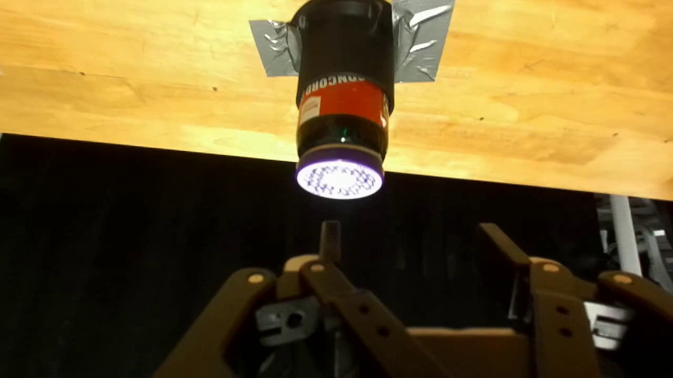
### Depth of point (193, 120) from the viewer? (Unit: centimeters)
46.5 centimeters from the camera.

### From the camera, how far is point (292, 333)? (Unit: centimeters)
Approximately 11.7 centimeters.

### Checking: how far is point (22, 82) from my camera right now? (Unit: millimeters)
Approximately 413 millimeters.

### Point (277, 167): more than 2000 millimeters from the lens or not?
no

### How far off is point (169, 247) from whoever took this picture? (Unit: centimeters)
That's 73.9 centimeters.

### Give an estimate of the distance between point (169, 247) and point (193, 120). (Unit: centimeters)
Roughly 36.8 centimeters in a straight line.

